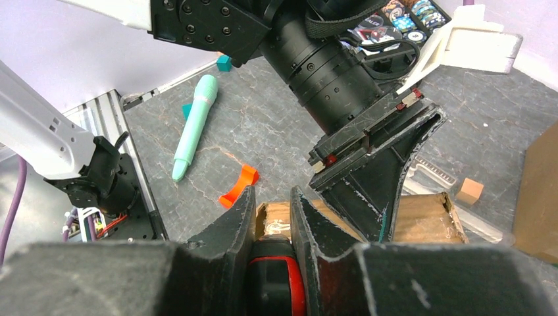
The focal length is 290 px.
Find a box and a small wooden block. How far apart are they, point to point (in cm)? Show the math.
Box: pixel (535, 222), depth ≈ 33.8 cm
Small wooden block: pixel (468, 195), depth ≈ 40.5 cm
Offset in the image plane ≈ 4.3 cm
Depth offset = 40.5 - 33.8 = 6.7 cm
Distance = √(offset in the image plane² + depth offset²) = √(4.3² + 6.7²) = 8.0 cm
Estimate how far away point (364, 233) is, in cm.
22.1
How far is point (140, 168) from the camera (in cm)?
53.6
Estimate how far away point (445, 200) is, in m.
0.239
